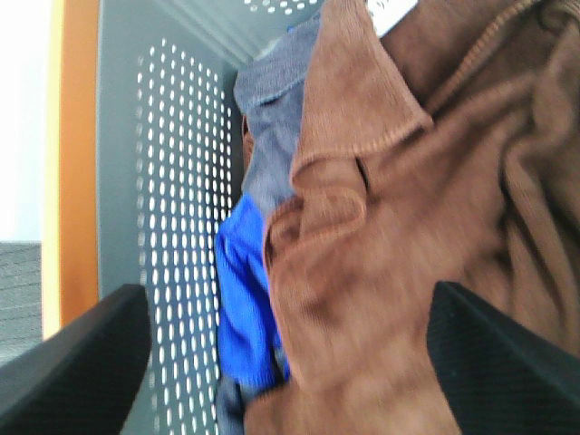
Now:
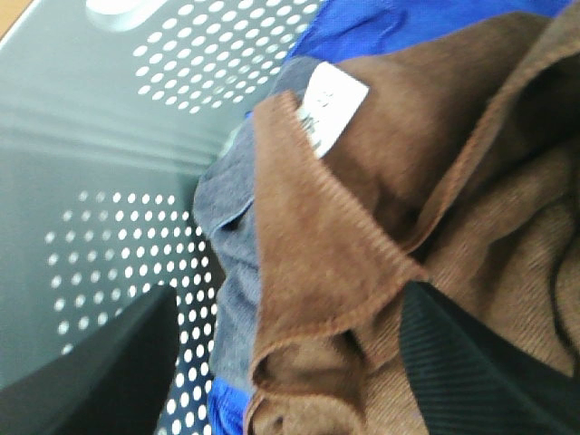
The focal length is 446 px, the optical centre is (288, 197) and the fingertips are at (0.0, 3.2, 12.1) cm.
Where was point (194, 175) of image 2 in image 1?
[234, 67]
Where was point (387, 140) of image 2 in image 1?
[417, 45]
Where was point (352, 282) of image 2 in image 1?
[377, 126]
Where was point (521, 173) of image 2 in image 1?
[502, 81]
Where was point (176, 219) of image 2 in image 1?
[216, 94]
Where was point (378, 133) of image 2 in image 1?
[412, 39]
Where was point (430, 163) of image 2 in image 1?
[441, 69]
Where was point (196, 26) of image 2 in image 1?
out of view
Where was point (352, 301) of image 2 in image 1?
[374, 136]
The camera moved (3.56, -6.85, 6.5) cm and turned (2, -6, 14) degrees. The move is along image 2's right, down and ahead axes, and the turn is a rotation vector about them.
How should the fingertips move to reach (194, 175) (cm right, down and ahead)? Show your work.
Match in image 1: (234, 67)
Lens distortion: small
Without the rotation = (234, 67) rotated by (-2, 6, -14) degrees = (253, 96)
Parallax in y = 96 - 175 = -79 px
Pixels from centre = 96 - 197 = -101 px
Depth = (focal length * move down - pixels from centre * move ahead) / parallax = (446 * (-6.85) - (-101) * 6.5) / (-79) = (-3055.1 - (-656.5)) / (-79) = -2398.6 / (-79) = 30.4 cm
Right of the camera = (x - centre x) * depth / focal length = (194 - 288) * 30.4 / 446 = -6.4 cm
Down from the camera = (y - centre y) * depth / focal length = (175 - 197) * 30.4 / 446 = -1.5 cm
Offset = (right, down, depth) - fingertips = (-6.4, -1.5, 30.4) - (0.0, 3.2, 12.1) = (-6.4, -4.7, 18.3) cm
Between the fingers? no
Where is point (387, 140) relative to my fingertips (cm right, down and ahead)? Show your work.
Match in image 1: (417, 45)
Lens distortion: small
Without the rotation = (417, 45) rotated by (-2, 6, -14) degrees = (427, 25)
Parallax in y = 25 - 140 = -115 px
Pixels from centre = 25 - 197 = -172 px
Depth = (focal length * move down - pixels from centre * move ahead) / parallax = (446 * (-6.85) - (-172) * 6.5) / (-115) = (-3055.1 - (-1118)) / (-115) = -1937.1 / (-115) = 16.8 cm
Right of the camera = (x - centre x) * depth / focal length = (387 - 288) * 16.8 / 446 = 3.7 cm
Down from the camera = (y - centre y) * depth / focal length = (140 - 197) * 16.8 / 446 = -2.1 cm
Offset = (right, down, depth) - fingertips = (3.7, -2.1, 16.8) - (0.0, 3.2, 12.1) = (3.7, -5.3, 4.7) cm
Between the fingers? no
